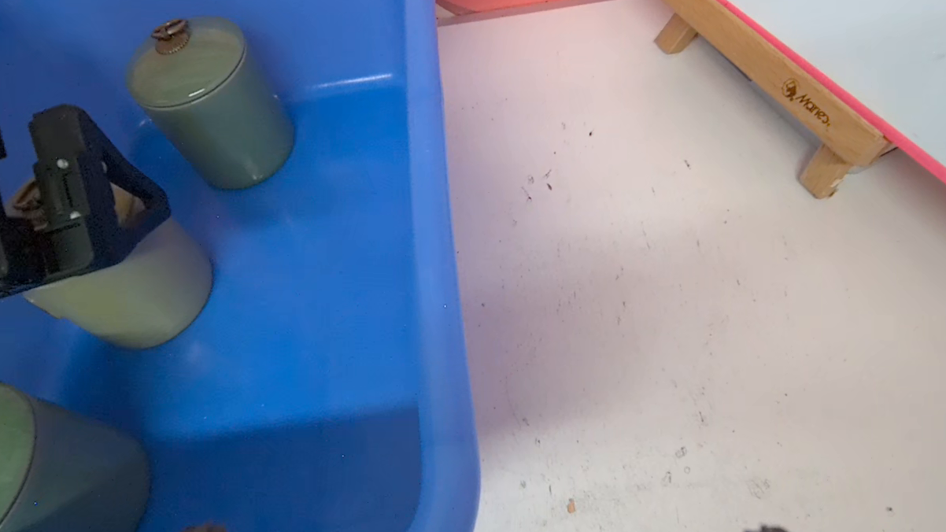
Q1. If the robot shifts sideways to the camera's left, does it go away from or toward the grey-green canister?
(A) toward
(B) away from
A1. (A)

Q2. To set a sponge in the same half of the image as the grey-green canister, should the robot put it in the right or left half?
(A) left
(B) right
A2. (A)

